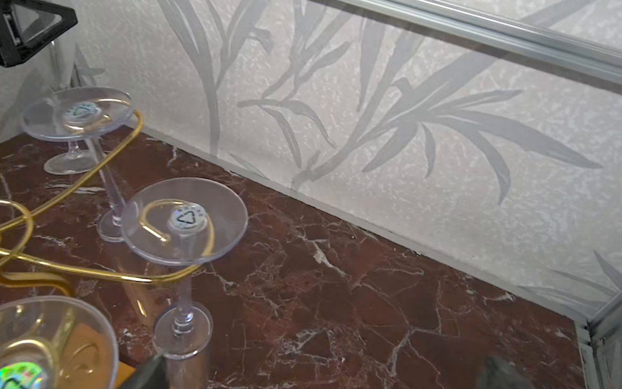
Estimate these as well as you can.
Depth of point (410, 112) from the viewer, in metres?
That's 0.58 metres.

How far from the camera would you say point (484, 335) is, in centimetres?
Close to 58 centimetres.

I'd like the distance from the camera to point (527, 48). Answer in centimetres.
Maybe 43 centimetres.

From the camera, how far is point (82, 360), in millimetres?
Depth: 153 millimetres.

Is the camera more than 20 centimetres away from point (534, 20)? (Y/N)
Y

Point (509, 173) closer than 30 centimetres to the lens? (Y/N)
N

